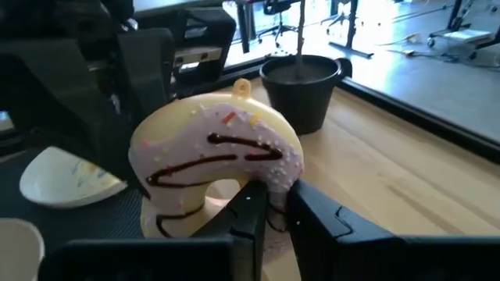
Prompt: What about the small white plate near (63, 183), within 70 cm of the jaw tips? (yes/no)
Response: Yes

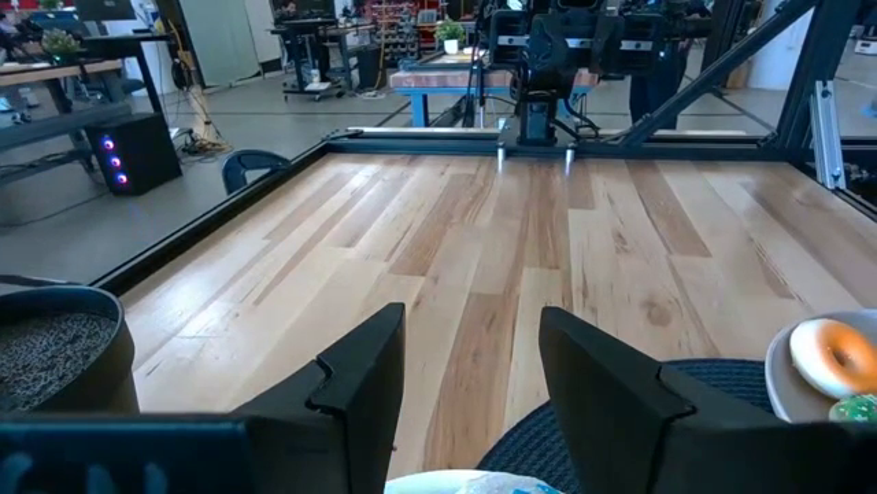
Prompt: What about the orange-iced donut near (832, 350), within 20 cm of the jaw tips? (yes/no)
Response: No

